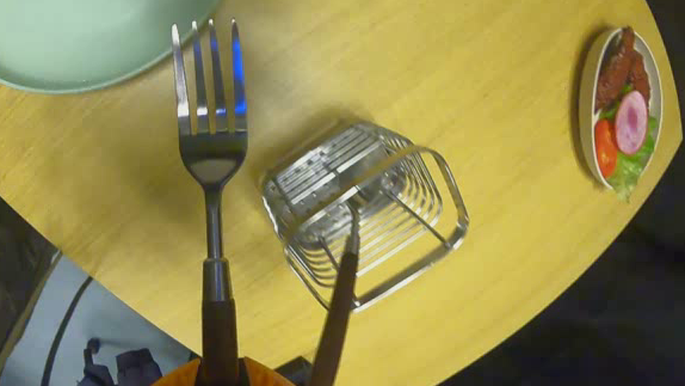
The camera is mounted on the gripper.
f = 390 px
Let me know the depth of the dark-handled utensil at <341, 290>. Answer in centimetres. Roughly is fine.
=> 25 centimetres.
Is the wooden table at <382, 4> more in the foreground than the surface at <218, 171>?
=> No.
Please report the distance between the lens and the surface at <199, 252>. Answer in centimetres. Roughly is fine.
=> 30 centimetres.
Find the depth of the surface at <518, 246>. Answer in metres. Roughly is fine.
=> 0.42 metres.
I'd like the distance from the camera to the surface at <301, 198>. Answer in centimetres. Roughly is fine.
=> 28 centimetres.
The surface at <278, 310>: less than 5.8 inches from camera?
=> No.
